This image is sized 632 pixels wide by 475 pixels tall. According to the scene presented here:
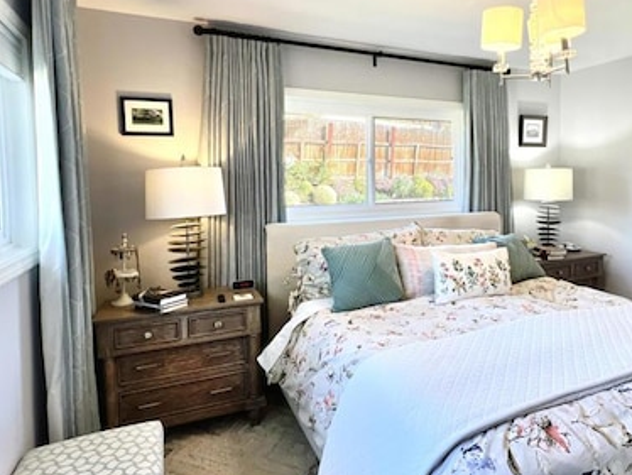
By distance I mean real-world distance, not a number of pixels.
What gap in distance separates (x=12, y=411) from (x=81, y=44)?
2.00 metres

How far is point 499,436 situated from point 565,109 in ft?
12.2

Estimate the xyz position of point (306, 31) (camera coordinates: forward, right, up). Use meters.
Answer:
(3.07, -0.05, 1.43)

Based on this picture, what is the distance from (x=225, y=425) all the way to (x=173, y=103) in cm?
200

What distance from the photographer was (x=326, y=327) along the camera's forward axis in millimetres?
2363

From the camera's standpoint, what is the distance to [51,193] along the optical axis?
2188 mm

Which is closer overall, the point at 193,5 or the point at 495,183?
the point at 193,5

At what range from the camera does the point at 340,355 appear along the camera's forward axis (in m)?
2.06

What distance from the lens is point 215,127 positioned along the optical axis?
3.03m

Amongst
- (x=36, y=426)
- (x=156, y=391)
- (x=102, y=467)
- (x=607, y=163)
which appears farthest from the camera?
(x=607, y=163)

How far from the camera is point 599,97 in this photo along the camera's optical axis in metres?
3.58

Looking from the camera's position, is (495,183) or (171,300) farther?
(495,183)

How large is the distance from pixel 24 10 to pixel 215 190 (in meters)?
1.18

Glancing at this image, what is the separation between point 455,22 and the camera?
276cm

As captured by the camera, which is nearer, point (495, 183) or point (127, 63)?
point (127, 63)

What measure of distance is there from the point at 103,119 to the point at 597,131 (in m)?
3.82

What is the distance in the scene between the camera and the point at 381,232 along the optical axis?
3210mm

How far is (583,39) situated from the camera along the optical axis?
2.95 meters

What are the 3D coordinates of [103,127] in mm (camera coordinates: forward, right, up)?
(2940, -1240, 680)

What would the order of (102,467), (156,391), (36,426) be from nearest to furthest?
(102,467), (36,426), (156,391)

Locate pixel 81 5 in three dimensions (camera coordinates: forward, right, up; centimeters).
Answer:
(280, -133, 136)

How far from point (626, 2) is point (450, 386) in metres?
2.41

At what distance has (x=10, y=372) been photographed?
1987mm
